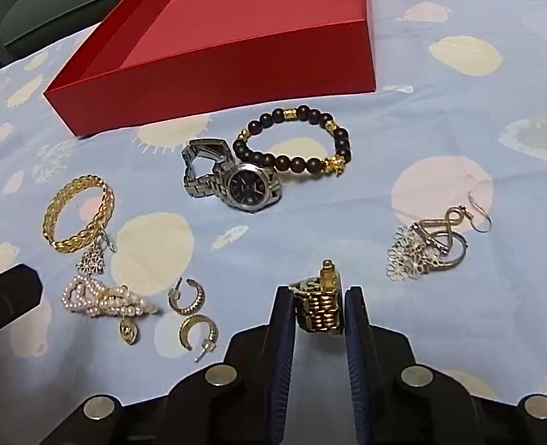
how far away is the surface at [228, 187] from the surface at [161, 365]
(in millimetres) Roughly 91 mm in a straight line.
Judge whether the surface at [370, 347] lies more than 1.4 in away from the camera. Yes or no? yes
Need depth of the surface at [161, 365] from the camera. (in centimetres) It's 16.8 cm away.
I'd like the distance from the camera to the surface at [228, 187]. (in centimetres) Close to 19.9 cm.
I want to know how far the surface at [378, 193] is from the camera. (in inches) Roughly 7.2 in.
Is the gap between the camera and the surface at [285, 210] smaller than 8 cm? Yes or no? no
